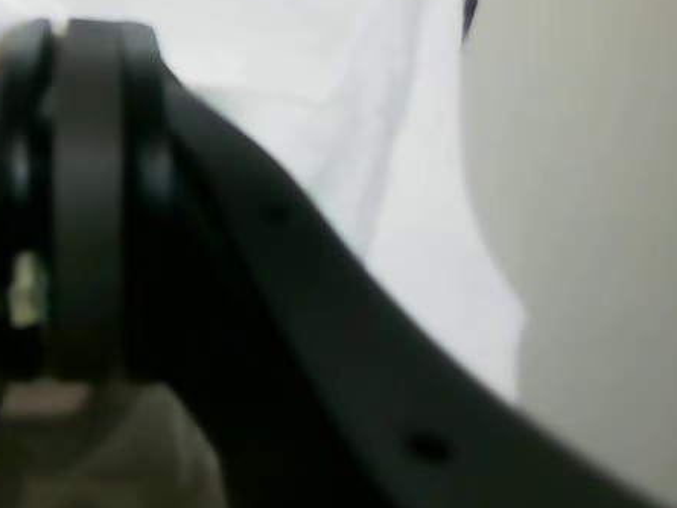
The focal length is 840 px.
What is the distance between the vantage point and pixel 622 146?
0.177 meters

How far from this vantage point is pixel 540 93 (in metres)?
0.165

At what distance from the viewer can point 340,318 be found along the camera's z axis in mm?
75

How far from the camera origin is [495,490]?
0.062m

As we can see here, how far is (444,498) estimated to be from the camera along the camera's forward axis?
0.197 feet

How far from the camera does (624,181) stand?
0.588ft
